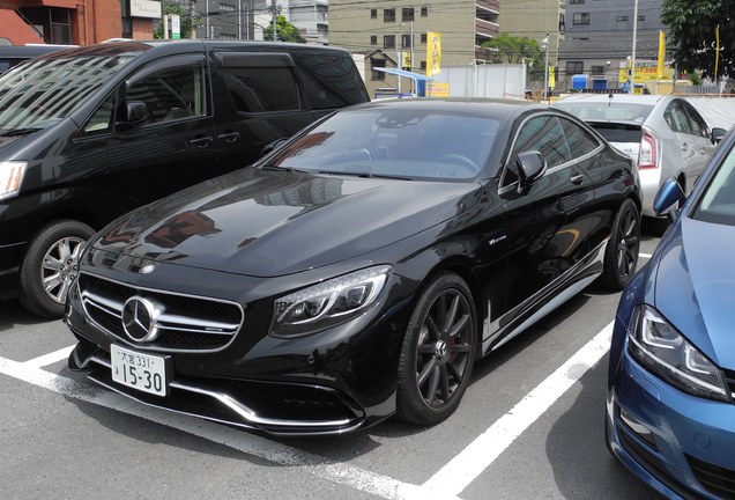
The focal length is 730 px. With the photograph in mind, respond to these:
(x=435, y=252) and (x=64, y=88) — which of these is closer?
(x=435, y=252)

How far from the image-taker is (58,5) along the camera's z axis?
2622 cm

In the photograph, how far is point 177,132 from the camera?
19.3 ft

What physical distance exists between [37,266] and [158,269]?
217 centimetres

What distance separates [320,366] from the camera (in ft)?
9.51

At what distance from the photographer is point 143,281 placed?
10.4 ft

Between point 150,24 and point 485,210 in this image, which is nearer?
point 485,210

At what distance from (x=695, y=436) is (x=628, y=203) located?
3.53 meters

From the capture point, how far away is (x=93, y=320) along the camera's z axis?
11.3 feet

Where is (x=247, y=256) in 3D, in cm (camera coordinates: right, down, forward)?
(-52, 3, 316)

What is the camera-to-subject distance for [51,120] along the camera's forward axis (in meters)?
5.18

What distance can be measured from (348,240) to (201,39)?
3.85 m

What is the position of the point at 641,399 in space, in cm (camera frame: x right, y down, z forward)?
(94, 51, 252)

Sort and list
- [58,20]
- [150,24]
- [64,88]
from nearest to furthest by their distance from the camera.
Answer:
1. [64,88]
2. [58,20]
3. [150,24]

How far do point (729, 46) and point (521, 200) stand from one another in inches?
669

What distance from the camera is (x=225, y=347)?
2.97 m

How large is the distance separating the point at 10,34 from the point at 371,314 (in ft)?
81.8

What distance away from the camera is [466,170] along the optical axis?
13.4ft

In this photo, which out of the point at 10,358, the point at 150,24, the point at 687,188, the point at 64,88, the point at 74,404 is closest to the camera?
the point at 74,404

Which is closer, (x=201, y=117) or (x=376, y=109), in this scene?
(x=376, y=109)

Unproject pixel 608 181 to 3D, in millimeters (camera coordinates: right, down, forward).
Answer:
(1739, -496, 5297)

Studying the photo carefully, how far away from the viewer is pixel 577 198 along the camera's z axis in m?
4.76

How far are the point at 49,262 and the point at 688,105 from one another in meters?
7.56
